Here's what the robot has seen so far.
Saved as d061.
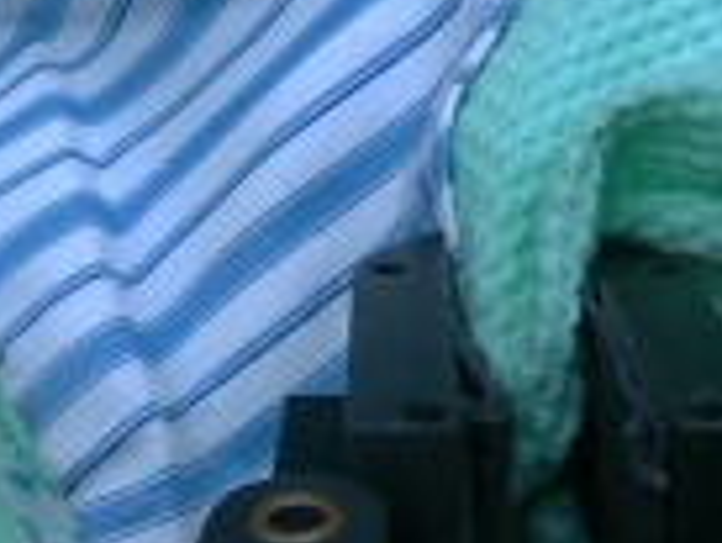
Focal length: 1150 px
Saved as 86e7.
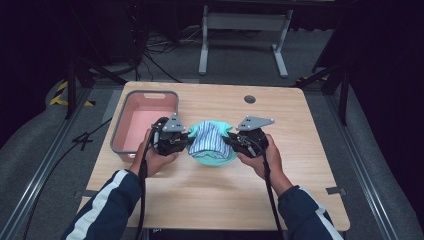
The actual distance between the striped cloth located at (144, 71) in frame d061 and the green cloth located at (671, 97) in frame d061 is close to 0.063 metres.
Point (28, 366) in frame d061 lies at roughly 0.109 metres from the camera.
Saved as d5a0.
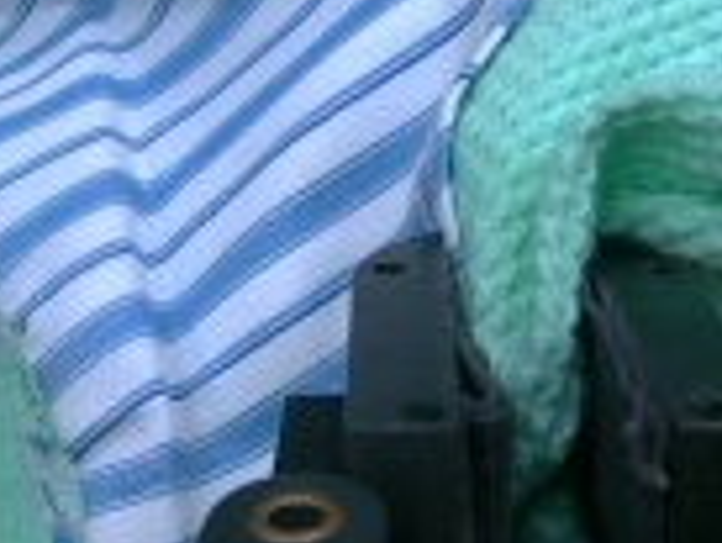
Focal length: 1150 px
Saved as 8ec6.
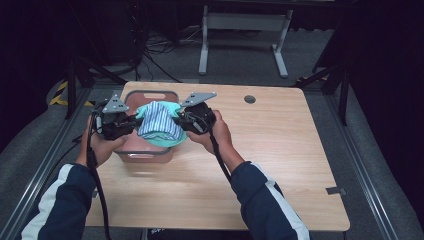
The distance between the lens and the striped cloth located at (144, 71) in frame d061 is 0.129 metres.
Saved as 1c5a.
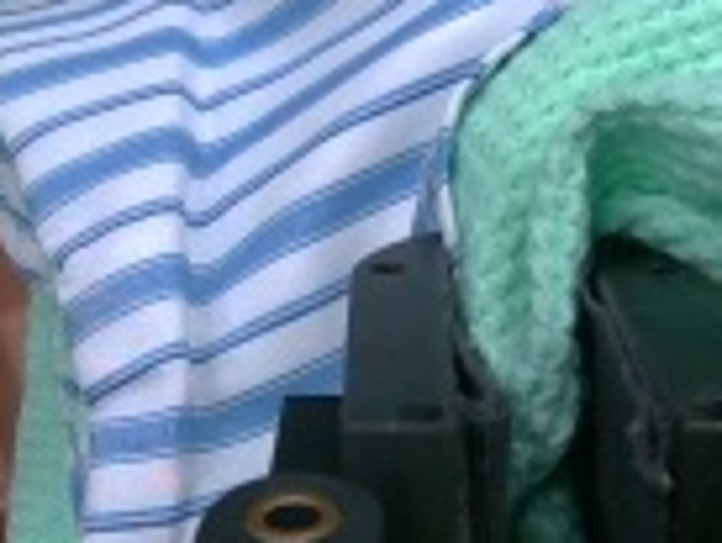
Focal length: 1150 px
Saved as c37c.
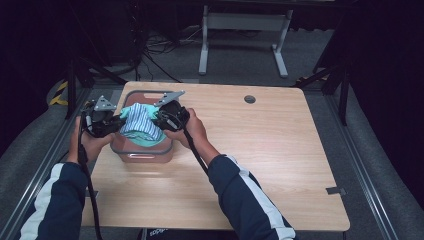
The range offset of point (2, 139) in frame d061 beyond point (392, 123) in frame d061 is 0.020 metres.
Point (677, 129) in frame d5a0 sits 0.093 metres from the camera.
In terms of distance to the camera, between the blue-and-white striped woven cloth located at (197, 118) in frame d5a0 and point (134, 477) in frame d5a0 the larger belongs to the blue-and-white striped woven cloth located at (197, 118) in frame d5a0.
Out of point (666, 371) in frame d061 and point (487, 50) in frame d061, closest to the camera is point (666, 371) in frame d061.
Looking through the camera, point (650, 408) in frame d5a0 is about 0.078 metres away.
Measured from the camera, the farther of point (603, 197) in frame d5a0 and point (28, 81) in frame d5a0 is point (28, 81) in frame d5a0.
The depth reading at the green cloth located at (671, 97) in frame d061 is 0.091 metres.
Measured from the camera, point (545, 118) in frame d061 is 0.092 metres away.
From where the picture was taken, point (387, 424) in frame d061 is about 0.074 metres away.
